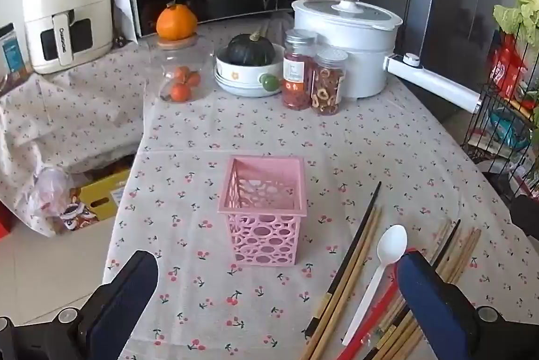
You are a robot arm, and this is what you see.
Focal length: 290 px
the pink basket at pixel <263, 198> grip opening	0.076 m.
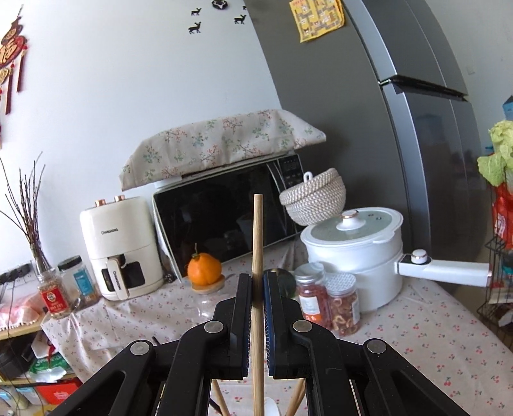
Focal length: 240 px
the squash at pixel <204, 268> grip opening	0.078 m.
